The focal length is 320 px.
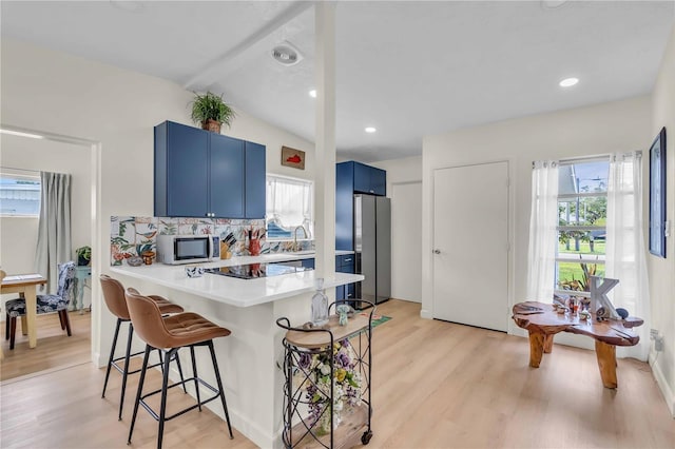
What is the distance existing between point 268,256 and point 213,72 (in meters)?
2.05

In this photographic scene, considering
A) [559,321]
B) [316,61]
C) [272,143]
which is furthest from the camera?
[272,143]

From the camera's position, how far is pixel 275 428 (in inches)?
69.1

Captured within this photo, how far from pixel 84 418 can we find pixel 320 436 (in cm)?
158

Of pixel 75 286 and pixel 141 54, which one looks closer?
pixel 141 54

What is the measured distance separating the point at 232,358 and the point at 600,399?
8.48ft

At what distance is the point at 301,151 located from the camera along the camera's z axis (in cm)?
467

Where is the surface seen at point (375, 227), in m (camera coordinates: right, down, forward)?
(0.61, 0.04, 5.01)

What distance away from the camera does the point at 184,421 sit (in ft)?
6.64

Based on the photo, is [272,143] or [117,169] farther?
[272,143]

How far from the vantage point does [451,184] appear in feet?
13.2

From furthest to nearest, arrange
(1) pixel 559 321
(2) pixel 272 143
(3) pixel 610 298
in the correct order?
(2) pixel 272 143
(3) pixel 610 298
(1) pixel 559 321

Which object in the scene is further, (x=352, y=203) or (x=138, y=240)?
(x=352, y=203)

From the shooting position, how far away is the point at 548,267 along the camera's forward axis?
3.34m

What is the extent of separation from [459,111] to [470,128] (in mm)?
552

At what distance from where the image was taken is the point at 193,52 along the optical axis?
2.65 meters

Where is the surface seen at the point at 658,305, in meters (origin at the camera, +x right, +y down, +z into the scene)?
(2.63, 0.66, 2.59)

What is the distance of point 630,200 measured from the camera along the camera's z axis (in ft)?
9.63

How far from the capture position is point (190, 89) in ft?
10.8

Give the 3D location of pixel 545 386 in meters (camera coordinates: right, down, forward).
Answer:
(1.61, 1.25, 2.46)

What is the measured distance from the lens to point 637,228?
2.89 m

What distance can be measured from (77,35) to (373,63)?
2.27 m

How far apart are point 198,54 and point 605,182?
4.00 m
